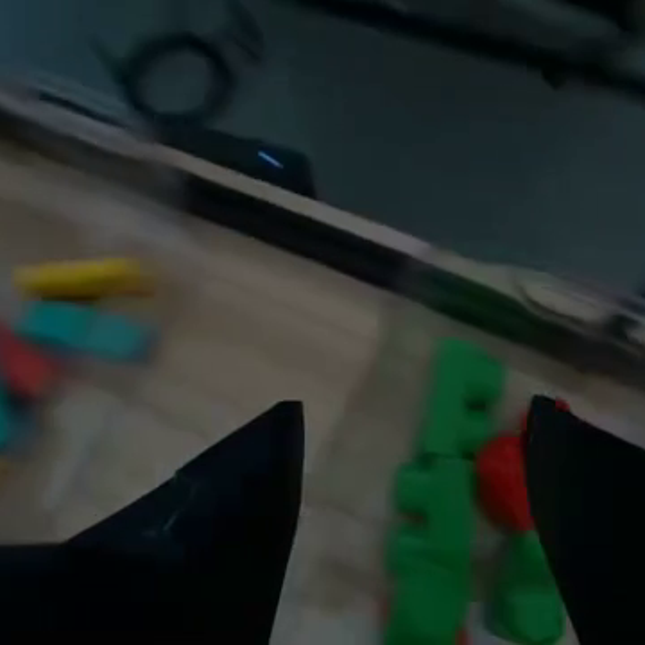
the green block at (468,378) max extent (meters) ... 0.06
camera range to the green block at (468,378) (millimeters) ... 306
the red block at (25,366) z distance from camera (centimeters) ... 34
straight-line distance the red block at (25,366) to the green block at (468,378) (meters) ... 0.26
